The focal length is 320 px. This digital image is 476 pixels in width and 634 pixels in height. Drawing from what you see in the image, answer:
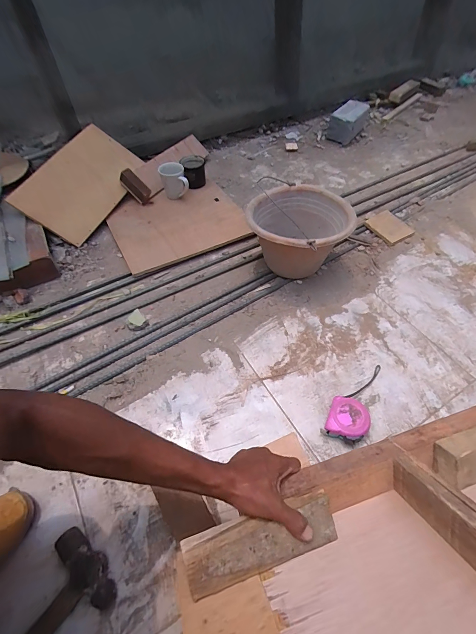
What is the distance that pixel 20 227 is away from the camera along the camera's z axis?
90.7 centimetres

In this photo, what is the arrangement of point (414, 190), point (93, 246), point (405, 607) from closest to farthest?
point (405, 607) < point (93, 246) < point (414, 190)

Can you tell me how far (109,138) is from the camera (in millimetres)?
1084

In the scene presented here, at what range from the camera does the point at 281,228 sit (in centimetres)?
91.0

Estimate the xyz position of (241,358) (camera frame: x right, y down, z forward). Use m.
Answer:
(0.007, 0.094, 0.742)

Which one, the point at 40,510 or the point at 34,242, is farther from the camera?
the point at 34,242

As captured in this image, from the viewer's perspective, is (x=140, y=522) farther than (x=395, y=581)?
Yes

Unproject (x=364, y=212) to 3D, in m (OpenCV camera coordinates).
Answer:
(0.426, -0.354, 1.068)

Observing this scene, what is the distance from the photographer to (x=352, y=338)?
2.536 feet

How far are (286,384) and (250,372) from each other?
0.081 metres

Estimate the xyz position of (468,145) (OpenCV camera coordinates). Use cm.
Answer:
(98.1, -73.3, 134.1)

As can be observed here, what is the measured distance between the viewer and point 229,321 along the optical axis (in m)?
0.803

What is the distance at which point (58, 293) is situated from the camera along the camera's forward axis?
0.869 m

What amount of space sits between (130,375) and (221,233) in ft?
1.683

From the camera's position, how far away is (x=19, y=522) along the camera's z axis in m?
0.517

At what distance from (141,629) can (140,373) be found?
0.411 metres

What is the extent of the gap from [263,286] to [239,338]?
0.180 m

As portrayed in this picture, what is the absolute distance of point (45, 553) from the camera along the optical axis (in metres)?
0.523

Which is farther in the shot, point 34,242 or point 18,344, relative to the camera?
point 34,242

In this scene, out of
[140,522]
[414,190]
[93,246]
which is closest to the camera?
[140,522]

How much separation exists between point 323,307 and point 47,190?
3.134ft

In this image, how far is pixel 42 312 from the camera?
81.3cm

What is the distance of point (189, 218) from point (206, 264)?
0.201 metres
